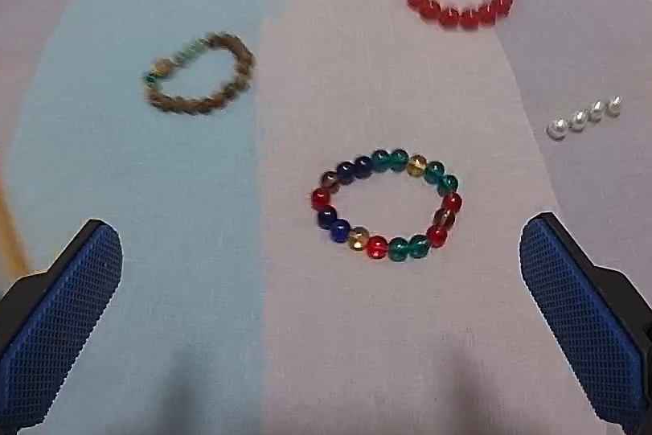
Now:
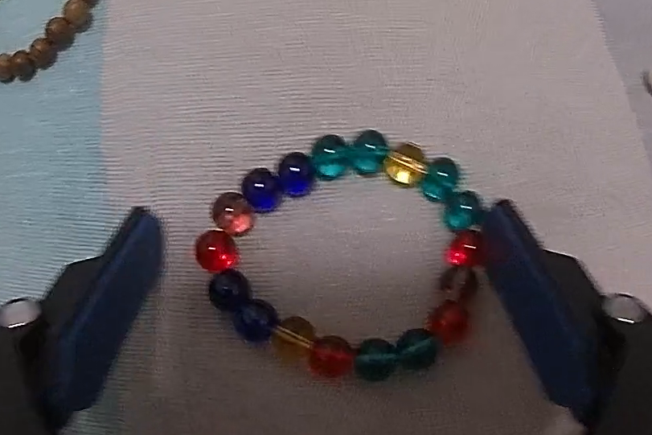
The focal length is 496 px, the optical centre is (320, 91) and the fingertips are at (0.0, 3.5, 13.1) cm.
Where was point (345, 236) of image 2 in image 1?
[385, 194]
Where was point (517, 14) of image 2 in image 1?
[475, 96]
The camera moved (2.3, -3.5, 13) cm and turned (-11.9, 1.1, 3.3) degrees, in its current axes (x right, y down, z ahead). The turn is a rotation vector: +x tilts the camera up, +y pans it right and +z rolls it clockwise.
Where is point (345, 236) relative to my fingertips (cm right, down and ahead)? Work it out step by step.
Match in image 1: (385, 194)
Lens distortion: small
With the camera's turn undone = (385, 194) rotated by (11.9, -1.1, -3.3) degrees = (377, 86)
Parallax in y = 86 - 236 = -150 px
Pixels from centre = 86 - 91 = -5 px
Depth = (focal length * move down - pixels from centre * move ahead) / parallax = (496 * (-3.5) - (-5) * 13) / (-150) = (-1736 - (-65)) / (-150) = -1671 / (-150) = 11.1 cm
Right of the camera = (x - centre x) * depth / focal length = (345 - 320) * 11.1 / 496 = 0.6 cm
Down from the camera = (y - centre y) * depth / focal length = (236 - 91) * 11.1 / 496 = 3.2 cm
Offset = (right, down, depth) - fingertips = (0.6, 3.2, 11.1) - (0.0, 3.5, 13.1) = (0.6, -0.3, -2.0) cm
Would closing now pinch that exact spot? yes
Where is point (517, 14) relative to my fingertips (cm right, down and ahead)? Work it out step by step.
Match in image 1: (475, 96)
Lens distortion: significant, but it mostly cancels in the depth
With the camera's turn undone = (475, 96) rotated by (11.9, -1.1, -3.3) degrees = (465, -17)
Parallax in x = 465 - 517 = -52 px
Pixels from centre = 465 - 320 = 145 px
Depth = (focal length * move right - pixels from centre * move ahead) / parallax = (496 * 2.3 - 145 * 13) / (-52) = (1140.8 - 1885) / (-52) = -744.2 / (-52) = 14.3 cm
Right of the camera: about 6.0 cm
Down from the camera: about -2.4 cm
Offset = (right, down, depth) - fingertips = (6.0, -2.4, 14.3) - (0.0, 3.5, 13.1) = (6.0, -5.9, 1.2) cm
Would closing now pinch that exact spot? no
